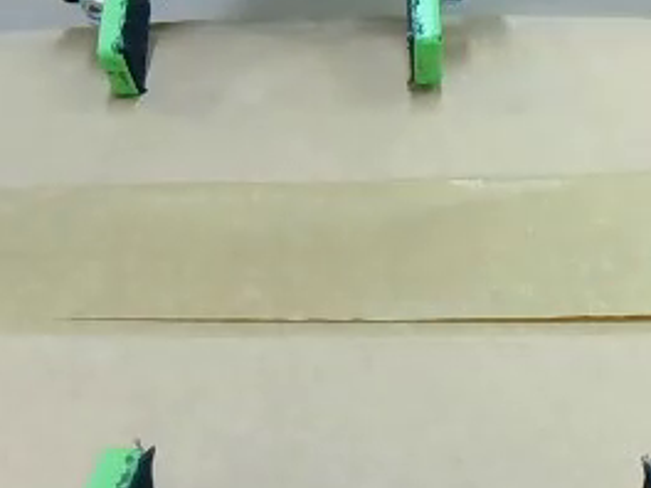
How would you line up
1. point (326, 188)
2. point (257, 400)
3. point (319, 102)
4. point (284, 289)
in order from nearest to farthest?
point (257, 400)
point (284, 289)
point (326, 188)
point (319, 102)

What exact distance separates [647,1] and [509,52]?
1.027 feet

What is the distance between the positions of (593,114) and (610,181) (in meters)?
0.034

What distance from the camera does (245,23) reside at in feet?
0.975

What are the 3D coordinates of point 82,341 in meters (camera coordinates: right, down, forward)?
(-0.051, 0.020, 0.183)

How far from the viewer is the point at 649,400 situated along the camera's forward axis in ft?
0.537

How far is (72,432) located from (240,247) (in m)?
0.064

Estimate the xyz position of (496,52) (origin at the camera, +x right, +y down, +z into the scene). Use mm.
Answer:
(54, -60, 274)

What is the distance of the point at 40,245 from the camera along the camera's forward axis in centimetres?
20.7

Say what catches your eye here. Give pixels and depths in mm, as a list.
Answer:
- cardboard (297, 395): 169 mm

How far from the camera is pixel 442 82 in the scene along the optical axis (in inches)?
10.35

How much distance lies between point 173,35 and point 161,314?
0.446ft

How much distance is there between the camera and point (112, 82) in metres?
0.261

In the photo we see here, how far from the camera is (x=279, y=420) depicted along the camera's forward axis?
0.165 m

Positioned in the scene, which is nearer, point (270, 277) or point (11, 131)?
point (270, 277)

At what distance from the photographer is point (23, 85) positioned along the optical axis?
0.905ft

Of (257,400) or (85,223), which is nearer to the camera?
(257,400)

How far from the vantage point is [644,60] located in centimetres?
26.9
